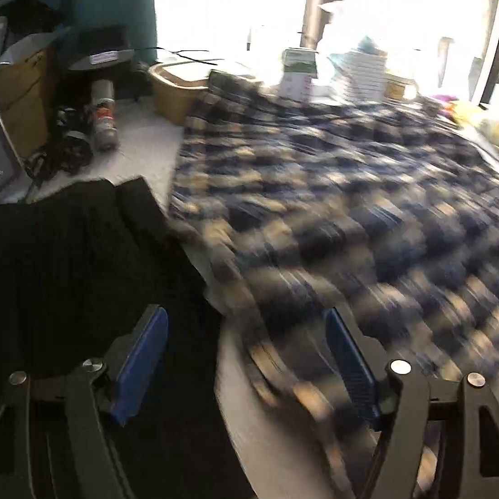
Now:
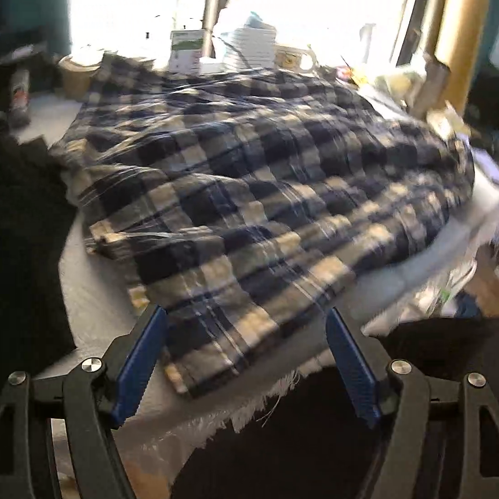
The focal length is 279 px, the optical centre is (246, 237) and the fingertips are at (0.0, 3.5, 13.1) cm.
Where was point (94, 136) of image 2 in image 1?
[232, 212]
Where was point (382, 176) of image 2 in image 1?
out of view
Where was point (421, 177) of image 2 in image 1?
out of view
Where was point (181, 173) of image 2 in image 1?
[352, 283]
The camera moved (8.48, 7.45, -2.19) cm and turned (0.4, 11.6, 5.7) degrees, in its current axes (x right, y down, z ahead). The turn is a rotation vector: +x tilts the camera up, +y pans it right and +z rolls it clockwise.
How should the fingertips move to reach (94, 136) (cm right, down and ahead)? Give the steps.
Match in image 1: (232, 212)
Lens distortion: too large to triangulate
Depth: about 20.9 cm
Right of the camera: about -13.4 cm
Down from the camera: about -9.0 cm
Offset = (right, down, depth) - fingertips = (-13.4, -9.0, 20.9) - (0.0, 3.5, 13.1) = (-13.4, -12.5, 7.8) cm
If I closed now, would that point be between the fingertips? no
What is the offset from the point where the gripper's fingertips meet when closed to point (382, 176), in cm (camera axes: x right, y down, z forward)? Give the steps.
Match in image 1: out of view, so can't triangulate
Depth: about 25.7 cm
Right of the camera: about 14.0 cm
Down from the camera: about -6.2 cm
Offset = (right, down, depth) - fingertips = (14.0, -6.2, 25.7) - (0.0, 3.5, 13.1) = (14.0, -9.7, 12.6) cm
If I closed now, would that point be between the fingertips? no
